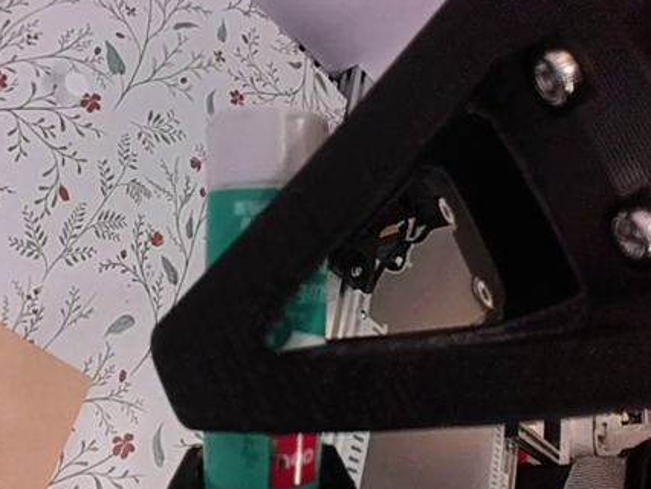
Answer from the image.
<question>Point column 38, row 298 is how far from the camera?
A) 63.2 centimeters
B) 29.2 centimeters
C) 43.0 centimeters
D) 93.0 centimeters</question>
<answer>B</answer>
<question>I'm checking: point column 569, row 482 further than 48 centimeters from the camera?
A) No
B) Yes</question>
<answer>B</answer>
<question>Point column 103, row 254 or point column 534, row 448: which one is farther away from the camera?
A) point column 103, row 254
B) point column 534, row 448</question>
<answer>B</answer>
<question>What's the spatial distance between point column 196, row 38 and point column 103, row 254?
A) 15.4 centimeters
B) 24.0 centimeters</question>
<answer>B</answer>
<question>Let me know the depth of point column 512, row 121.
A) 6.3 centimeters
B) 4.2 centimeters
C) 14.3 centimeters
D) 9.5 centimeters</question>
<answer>A</answer>
